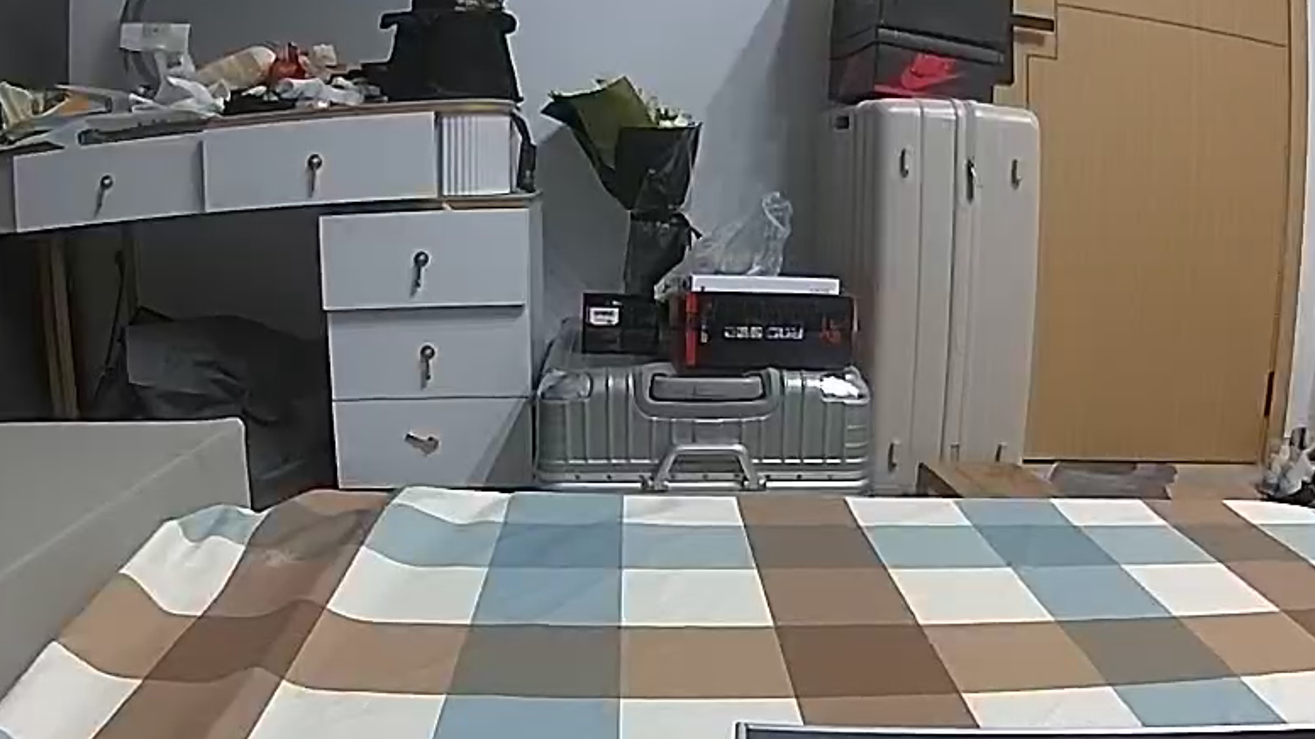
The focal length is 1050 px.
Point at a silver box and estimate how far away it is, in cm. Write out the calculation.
Location: (617, 424)
Edges: (534, 417), (870, 425)
Span in the image = sqrt((870 - 534)^2 + (425 - 417)^2) = 336 px
Real span: about 46.9 cm
Depth = focal length * real span / span in the image = 1050 * 46.9 / 336 = 146.6 cm
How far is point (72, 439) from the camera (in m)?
0.55
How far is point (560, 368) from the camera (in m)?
1.49
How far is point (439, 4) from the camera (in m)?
1.53
